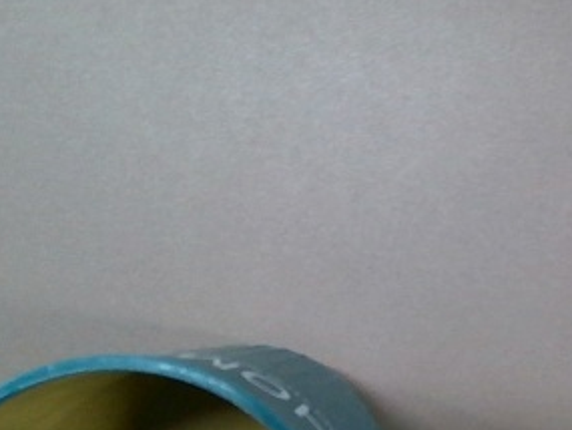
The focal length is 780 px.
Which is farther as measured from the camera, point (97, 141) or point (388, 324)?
point (97, 141)

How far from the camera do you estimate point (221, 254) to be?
0.841 feet

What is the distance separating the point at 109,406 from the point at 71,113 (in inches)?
4.23

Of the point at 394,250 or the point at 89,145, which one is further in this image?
the point at 89,145

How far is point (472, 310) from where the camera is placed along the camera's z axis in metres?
0.239

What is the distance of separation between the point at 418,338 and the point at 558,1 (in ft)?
0.383

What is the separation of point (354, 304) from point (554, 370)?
67 mm

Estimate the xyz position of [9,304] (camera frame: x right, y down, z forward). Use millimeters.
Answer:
(-88, 30, 269)

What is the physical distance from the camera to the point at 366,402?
0.244 metres

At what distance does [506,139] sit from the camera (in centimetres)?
24.1

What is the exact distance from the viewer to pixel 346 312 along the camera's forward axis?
247 millimetres

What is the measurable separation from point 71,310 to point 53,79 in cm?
7.6

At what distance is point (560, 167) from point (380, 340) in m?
0.079

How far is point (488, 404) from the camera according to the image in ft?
0.775

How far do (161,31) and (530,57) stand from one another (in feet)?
0.393

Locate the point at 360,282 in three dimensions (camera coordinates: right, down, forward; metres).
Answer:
(0.024, 0.022, 0.247)

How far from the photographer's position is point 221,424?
225mm

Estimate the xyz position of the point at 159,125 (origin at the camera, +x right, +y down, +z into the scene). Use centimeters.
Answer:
(-4.0, -2.9, 26.4)

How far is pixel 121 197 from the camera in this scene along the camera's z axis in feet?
0.867

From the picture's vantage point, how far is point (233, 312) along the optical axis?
10.01 inches

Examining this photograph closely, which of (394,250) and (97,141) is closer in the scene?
(394,250)
